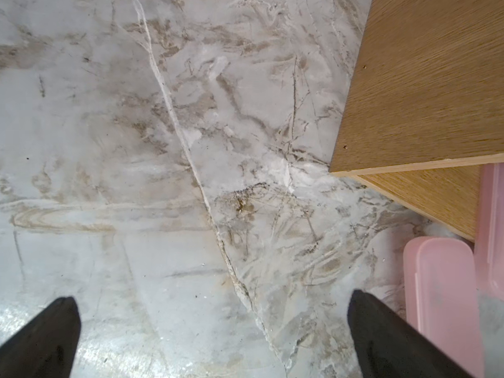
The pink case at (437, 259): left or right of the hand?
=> I'd say right.
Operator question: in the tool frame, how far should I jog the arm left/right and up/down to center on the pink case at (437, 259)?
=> You'd move 22.0 cm right and 12.6 cm down.
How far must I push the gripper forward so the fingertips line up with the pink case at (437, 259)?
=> Approx. 13.9 cm.
